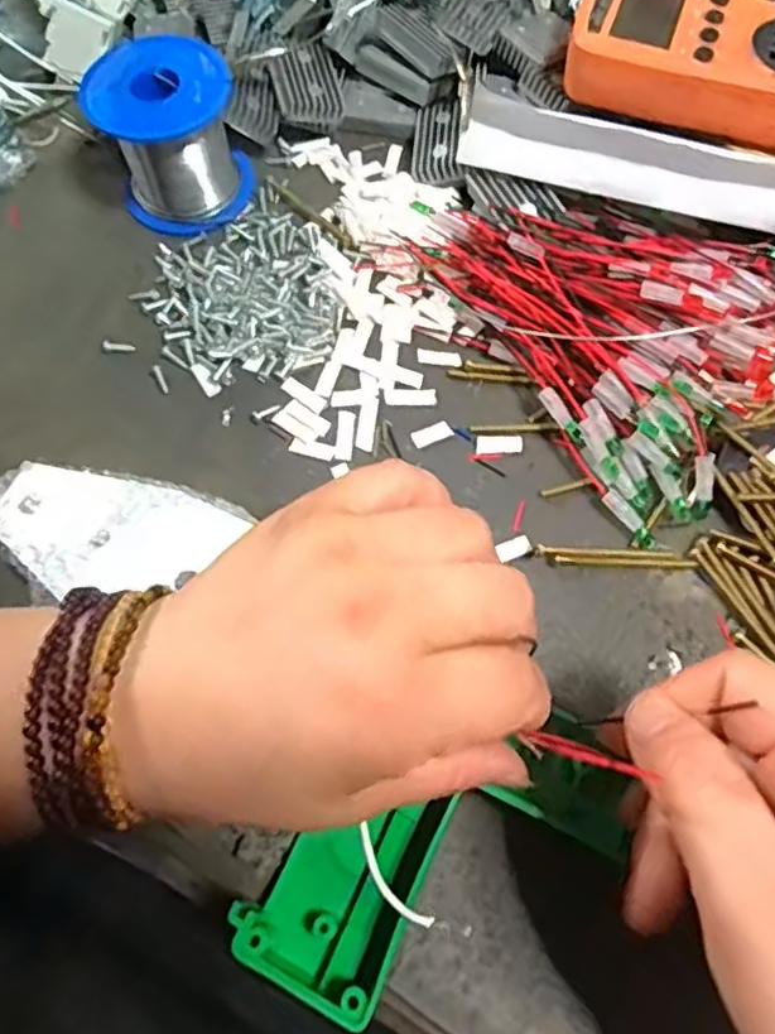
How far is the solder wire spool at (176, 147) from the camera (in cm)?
35.1
